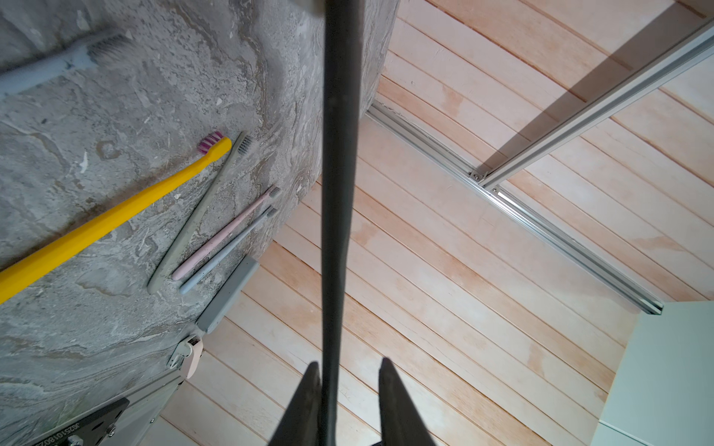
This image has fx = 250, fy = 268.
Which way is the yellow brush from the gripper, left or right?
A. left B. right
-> A
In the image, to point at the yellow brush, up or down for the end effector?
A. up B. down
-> A
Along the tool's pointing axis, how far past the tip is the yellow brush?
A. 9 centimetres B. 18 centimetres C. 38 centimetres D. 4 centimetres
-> A
